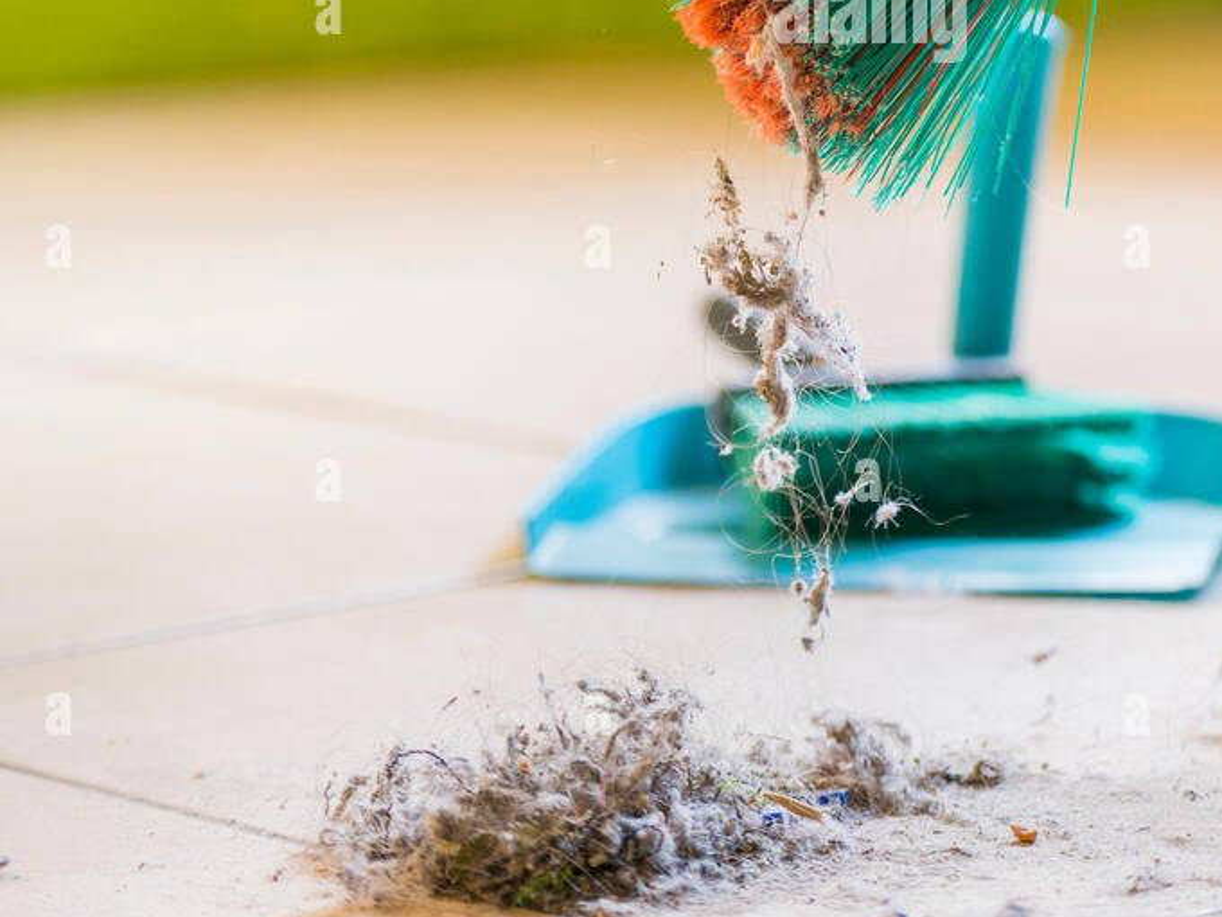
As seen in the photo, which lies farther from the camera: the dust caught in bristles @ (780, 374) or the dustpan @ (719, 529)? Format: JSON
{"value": "dustpan"}
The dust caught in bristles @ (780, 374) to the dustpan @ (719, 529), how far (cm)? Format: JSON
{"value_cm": 27.1}
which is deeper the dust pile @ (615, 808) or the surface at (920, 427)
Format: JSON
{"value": "surface at (920, 427)"}
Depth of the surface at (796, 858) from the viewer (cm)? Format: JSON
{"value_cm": 113.1}
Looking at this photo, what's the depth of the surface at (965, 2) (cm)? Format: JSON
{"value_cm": 116.6}
